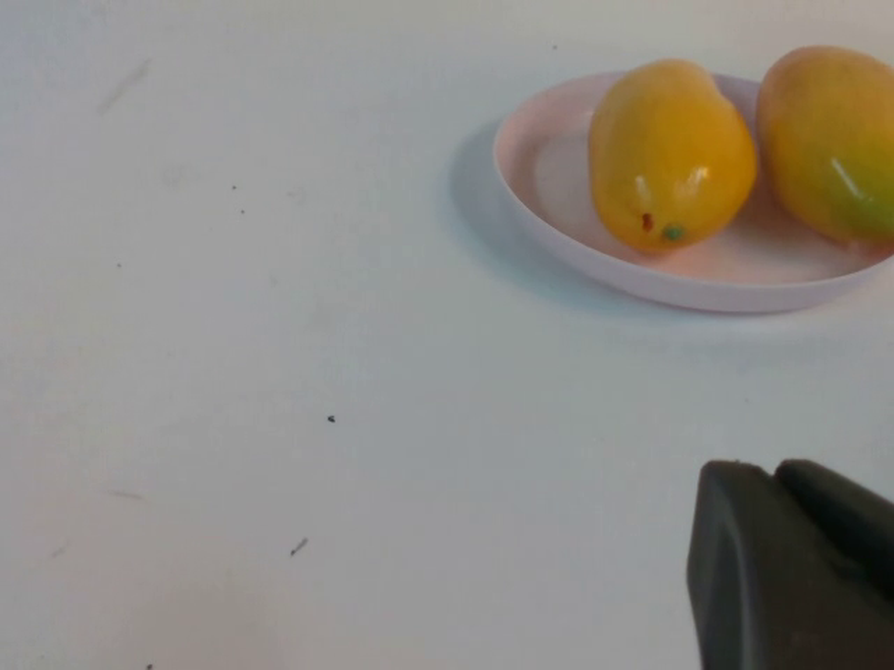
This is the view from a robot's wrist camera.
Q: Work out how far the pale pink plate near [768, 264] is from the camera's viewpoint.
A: 0.348 m
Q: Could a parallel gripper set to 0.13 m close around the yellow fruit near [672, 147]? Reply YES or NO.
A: YES
